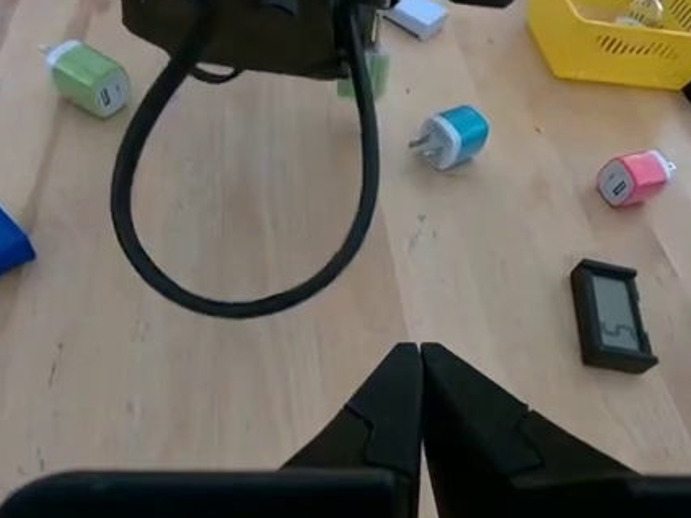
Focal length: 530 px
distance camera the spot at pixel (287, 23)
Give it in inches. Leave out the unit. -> 7.0
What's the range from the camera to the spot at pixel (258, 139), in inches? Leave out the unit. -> 13.3
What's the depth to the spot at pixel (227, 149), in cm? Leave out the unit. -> 32.9
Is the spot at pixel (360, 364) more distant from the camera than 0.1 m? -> Yes
